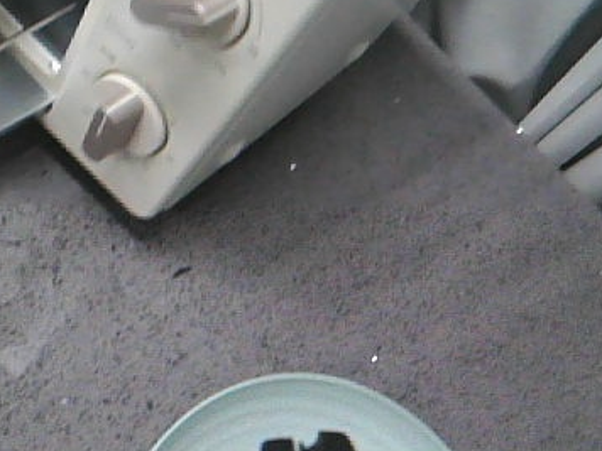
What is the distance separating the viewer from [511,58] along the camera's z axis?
1.995ft

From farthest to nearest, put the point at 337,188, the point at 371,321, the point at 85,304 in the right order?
the point at 337,188
the point at 371,321
the point at 85,304

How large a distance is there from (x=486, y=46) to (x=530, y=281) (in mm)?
185

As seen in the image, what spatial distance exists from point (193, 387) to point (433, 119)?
280 millimetres

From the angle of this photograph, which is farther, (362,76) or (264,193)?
(362,76)

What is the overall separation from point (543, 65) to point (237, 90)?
36.1 centimetres

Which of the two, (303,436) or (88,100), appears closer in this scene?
(88,100)

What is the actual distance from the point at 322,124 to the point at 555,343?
203 millimetres

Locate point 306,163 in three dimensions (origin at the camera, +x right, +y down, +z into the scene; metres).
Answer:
(0.004, -0.037, 0.492)

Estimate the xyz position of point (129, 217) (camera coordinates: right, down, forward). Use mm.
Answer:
(-85, -4, 412)

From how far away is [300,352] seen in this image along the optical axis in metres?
0.420

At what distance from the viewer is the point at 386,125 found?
0.545m

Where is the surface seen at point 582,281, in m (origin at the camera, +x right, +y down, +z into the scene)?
(0.194, 0.038, 0.566)

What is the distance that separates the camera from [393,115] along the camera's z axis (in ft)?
1.814

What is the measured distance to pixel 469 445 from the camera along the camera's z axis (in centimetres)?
44.7

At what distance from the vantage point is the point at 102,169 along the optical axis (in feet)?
1.213

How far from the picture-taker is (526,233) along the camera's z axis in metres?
0.562

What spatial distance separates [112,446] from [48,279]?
81mm

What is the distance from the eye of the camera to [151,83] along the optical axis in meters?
0.322

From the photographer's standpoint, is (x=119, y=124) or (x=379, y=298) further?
(x=379, y=298)

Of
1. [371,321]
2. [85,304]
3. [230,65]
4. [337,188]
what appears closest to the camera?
[230,65]

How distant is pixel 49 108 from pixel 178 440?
6.10 inches

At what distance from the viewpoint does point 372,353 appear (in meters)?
0.444
